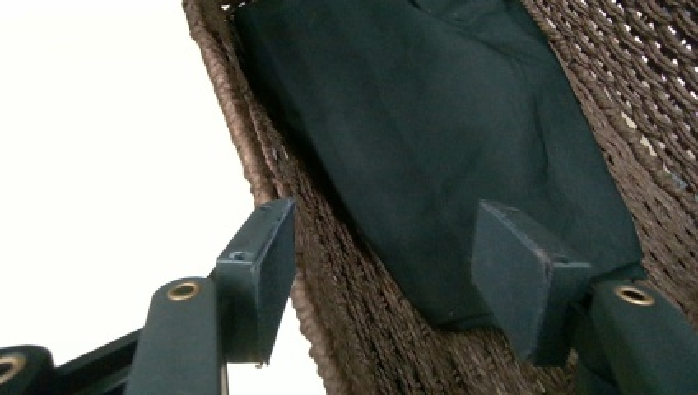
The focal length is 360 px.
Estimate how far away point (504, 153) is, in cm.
19.6
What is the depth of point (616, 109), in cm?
26.9
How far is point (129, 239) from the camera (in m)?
0.263
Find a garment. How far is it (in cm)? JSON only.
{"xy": [414, 91], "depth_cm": 22.6}
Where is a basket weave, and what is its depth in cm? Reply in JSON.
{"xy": [621, 40], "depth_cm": 24.5}
